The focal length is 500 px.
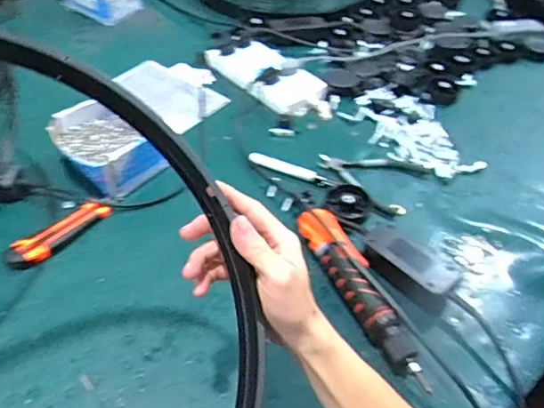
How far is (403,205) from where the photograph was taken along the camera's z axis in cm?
73.6

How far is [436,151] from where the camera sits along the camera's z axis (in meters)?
0.82

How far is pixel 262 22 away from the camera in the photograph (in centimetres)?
108.8

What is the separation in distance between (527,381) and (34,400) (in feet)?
1.71

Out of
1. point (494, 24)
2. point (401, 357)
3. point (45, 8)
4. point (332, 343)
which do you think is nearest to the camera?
point (332, 343)

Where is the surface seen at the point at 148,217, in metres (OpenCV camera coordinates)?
(-0.173, 0.019, 0.690)

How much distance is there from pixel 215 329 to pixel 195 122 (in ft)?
1.33

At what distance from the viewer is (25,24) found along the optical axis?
1091 millimetres

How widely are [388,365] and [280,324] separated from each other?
0.21 m

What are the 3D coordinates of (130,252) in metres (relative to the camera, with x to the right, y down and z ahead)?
(-0.187, 0.063, 0.651)

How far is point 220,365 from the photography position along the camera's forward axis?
0.54m

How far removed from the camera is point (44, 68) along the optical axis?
381 mm

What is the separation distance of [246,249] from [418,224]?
373 millimetres

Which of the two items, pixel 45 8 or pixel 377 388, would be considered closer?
pixel 377 388

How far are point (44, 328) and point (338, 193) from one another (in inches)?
16.70

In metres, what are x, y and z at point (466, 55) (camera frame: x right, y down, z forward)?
(0.391, -0.301, 1.038)

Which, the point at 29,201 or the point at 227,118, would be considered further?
the point at 227,118

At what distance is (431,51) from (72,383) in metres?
0.93

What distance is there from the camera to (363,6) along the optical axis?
3.883ft

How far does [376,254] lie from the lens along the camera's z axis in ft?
2.06

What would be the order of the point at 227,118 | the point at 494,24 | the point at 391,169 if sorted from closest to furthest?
1. the point at 391,169
2. the point at 227,118
3. the point at 494,24

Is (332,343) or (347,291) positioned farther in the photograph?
(347,291)

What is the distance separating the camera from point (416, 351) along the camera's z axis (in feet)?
1.79
